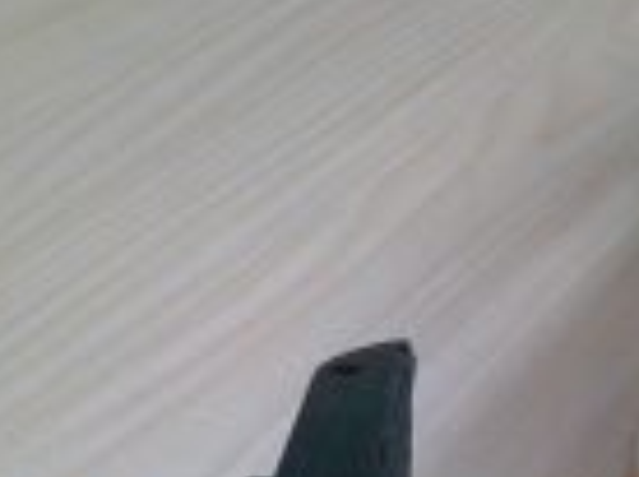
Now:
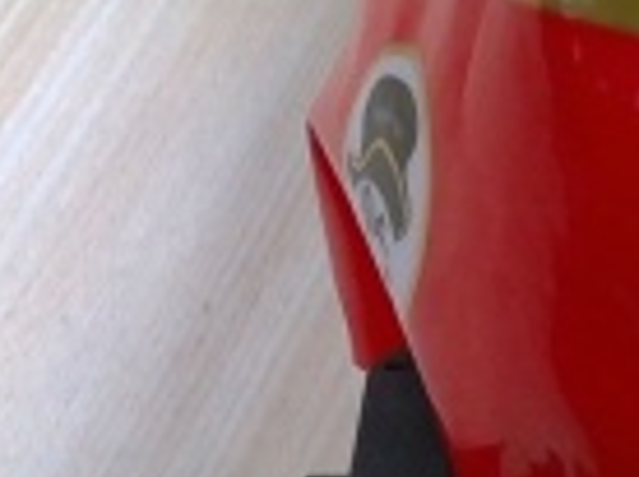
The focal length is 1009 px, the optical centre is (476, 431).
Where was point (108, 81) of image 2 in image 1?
[495, 354]
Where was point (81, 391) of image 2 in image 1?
out of view
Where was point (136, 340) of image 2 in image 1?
out of view
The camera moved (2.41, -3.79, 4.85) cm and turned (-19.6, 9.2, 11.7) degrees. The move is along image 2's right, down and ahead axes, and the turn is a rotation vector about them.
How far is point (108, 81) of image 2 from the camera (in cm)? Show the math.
In image 1: (495, 354)
Lens distortion: small
Corrected for the turn = (495, 354) rotated by (19.6, -9.2, -11.7) degrees = (270, -4)
Parallax in x = 270 - 108 = 162 px
Pixels from centre = 270 - 476 = -206 px
Depth = (focal length · move right - pixels from centre · move ahead) / parallax = (1009 · 2.41 - (-206) · 4.85) / 162 = (2431.69 - (-999.1)) / 162 = 3430.79 / 162 = 21.2 cm
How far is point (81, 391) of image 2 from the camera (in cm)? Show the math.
In image 1: out of view, so can't triangulate
Depth ≈ 18.6 cm
